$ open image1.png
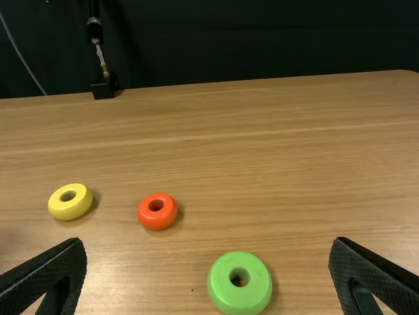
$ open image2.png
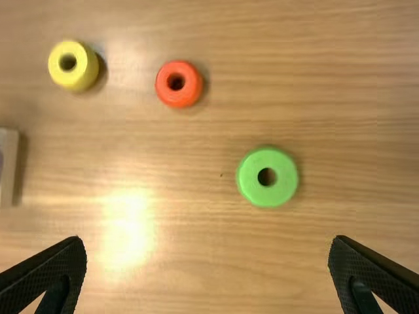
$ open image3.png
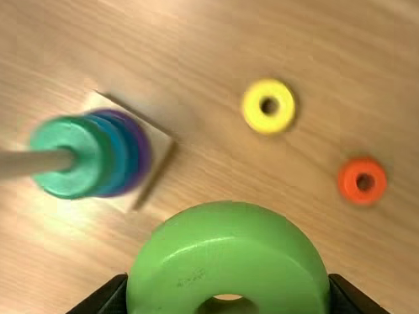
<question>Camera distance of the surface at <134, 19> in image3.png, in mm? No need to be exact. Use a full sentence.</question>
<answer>The camera depth at the surface at <134, 19> in image3.png is 318 mm.</answer>
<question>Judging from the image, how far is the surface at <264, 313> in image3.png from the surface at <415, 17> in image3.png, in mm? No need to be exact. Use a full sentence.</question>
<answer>The segment joining the surface at <264, 313> in image3.png and the surface at <415, 17> in image3.png has a length of 331 mm.</answer>
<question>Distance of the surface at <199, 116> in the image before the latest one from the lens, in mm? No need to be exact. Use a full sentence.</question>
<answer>From where the picture was taken, the surface at <199, 116> in the image before the latest one is about 245 mm away.</answer>
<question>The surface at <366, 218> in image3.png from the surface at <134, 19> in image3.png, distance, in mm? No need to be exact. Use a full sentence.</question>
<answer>The surface at <366, 218> in image3.png and the surface at <134, 19> in image3.png sit about 295 mm from each other.</answer>
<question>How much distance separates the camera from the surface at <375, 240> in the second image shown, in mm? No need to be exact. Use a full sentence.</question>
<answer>The surface at <375, 240> in the second image shown sits 220 mm from the camera.</answer>
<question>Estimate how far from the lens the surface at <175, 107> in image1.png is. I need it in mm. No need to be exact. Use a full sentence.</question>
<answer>From where the picture was taken, the surface at <175, 107> in image1.png is about 511 mm away.</answer>
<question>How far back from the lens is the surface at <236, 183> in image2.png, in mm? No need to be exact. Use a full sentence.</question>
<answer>In camera coordinates, the surface at <236, 183> in image2.png has a depth of 239 mm.</answer>
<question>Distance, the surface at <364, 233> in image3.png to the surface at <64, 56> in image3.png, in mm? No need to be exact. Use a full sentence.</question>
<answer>The actual distance between the surface at <364, 233> in image3.png and the surface at <64, 56> in image3.png is close to 340 mm.</answer>
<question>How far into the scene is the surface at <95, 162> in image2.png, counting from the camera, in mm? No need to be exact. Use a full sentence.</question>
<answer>Relative to the camera, the surface at <95, 162> in image2.png sits at a depth of 261 mm.</answer>
